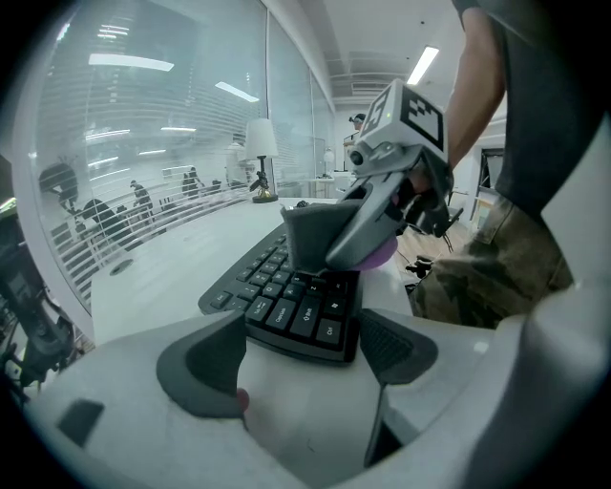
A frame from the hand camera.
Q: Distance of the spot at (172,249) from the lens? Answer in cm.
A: 26.0
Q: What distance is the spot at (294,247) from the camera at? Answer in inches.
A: 4.9
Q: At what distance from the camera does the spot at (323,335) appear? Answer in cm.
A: 9.1
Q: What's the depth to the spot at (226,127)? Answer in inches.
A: 20.5
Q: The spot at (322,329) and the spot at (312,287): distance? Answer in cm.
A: 4.3
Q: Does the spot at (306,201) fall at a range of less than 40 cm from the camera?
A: No.
